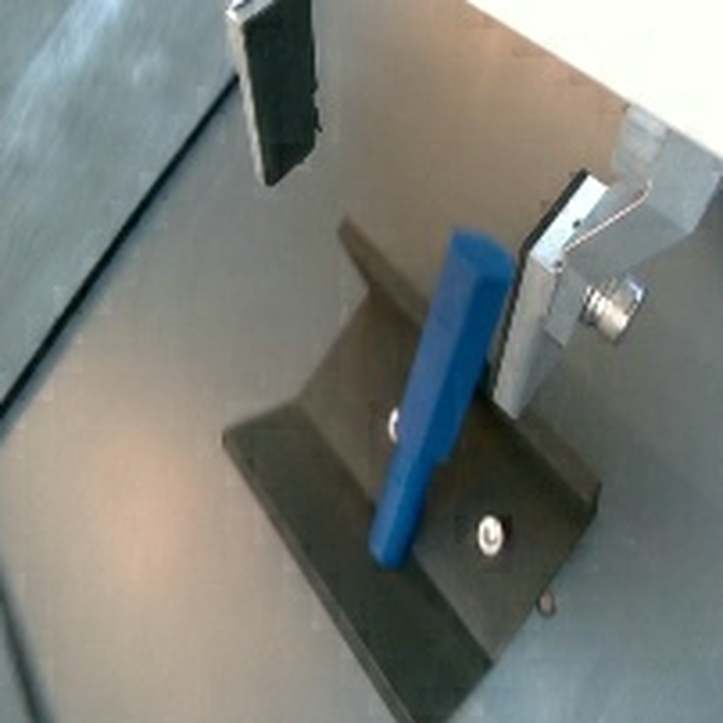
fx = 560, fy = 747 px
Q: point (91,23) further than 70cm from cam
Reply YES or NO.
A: NO
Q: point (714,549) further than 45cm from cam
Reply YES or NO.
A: NO
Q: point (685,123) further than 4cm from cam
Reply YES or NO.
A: YES
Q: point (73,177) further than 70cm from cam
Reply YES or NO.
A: NO
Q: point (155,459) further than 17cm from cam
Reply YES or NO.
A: YES
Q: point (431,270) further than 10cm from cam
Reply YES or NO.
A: YES
